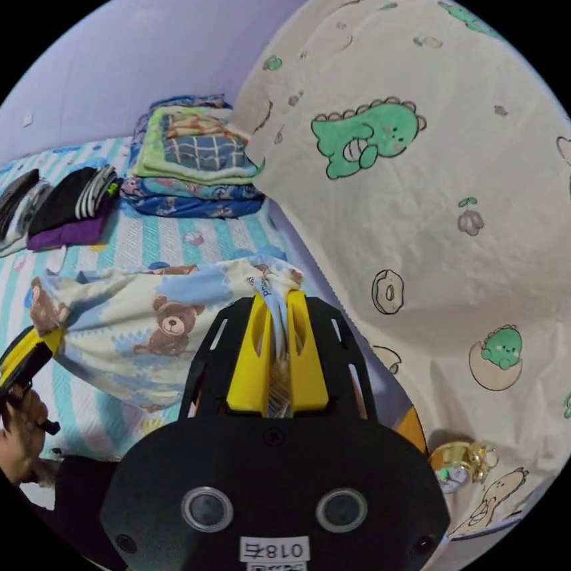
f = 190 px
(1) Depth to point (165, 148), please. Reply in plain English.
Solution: Relative to the camera, point (165, 148) sits at a depth of 490 millimeters.
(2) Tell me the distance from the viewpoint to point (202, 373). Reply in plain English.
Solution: The photo places point (202, 373) at a depth of 67 millimeters.
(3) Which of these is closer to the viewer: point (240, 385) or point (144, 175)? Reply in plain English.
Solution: Looking at point (240, 385) and point (144, 175), what sits nearer the lens is point (240, 385).
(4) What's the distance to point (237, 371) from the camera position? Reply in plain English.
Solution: Point (237, 371) has a depth from the camera of 68 millimeters.
